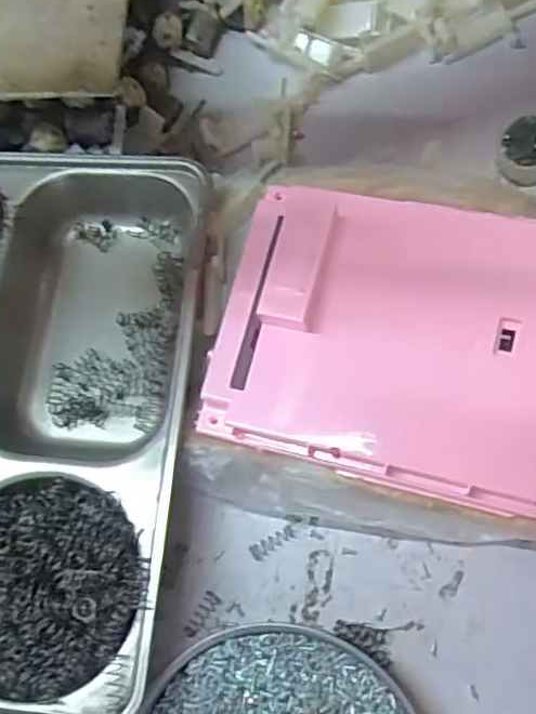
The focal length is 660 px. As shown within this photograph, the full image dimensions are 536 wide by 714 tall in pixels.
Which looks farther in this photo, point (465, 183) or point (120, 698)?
point (465, 183)

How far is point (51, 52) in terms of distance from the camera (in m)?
0.342

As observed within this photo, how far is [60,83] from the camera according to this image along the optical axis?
0.336 m

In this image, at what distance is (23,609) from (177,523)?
0.083 meters

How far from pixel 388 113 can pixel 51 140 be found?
191 millimetres

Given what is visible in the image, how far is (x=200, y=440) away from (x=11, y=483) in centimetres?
9.2

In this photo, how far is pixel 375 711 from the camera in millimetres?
278

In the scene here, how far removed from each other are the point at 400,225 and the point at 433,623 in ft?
0.607

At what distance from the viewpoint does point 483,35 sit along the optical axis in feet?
1.270

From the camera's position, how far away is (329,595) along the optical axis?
1.020ft

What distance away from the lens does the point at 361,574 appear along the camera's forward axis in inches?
12.28

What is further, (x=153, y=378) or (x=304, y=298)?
(x=153, y=378)

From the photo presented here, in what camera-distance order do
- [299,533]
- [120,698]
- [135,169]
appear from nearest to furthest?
[120,698] < [299,533] < [135,169]

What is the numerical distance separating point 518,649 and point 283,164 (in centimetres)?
28.1

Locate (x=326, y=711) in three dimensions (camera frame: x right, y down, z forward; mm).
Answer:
(26, 160, 285)

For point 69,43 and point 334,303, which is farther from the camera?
point 69,43

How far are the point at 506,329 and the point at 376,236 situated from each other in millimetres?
70

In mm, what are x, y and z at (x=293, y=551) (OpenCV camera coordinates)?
(13, 97, 319)

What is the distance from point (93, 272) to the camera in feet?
1.245

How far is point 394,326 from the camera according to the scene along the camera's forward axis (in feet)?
0.943

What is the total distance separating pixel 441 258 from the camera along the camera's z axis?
0.293 meters

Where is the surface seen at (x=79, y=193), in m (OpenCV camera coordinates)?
(-0.105, -0.091, 0.373)

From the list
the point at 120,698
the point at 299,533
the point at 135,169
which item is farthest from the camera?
the point at 135,169
